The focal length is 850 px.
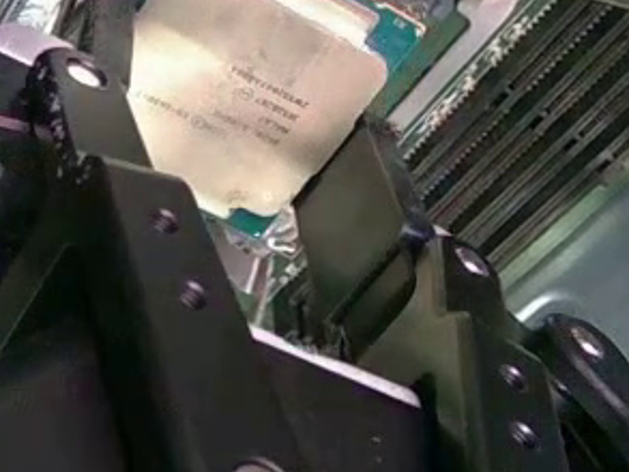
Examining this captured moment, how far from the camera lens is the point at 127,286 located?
2.96 inches

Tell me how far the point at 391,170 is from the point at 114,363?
0.256ft

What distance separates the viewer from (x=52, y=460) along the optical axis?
0.065 m

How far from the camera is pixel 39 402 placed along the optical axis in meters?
0.068

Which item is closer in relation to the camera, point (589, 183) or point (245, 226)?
point (245, 226)

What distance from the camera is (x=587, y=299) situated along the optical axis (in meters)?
0.206

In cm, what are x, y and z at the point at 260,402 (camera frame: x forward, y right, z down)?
(7.2, -0.5, 1.4)

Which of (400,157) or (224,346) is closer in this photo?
(224,346)

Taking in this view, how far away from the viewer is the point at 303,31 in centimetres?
13.8

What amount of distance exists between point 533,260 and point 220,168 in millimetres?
92

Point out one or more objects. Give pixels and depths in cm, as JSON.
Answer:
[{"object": "cpu", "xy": [265, 91], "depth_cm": 14.5}]

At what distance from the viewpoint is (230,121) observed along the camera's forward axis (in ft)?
0.490

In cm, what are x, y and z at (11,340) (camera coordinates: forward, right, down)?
(9.2, -3.3, 1.2)

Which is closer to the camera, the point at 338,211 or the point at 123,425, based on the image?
the point at 123,425

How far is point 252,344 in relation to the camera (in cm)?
7.8

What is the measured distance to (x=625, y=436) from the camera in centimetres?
11.0

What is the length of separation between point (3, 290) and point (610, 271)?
0.147 meters

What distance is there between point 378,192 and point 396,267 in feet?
0.053
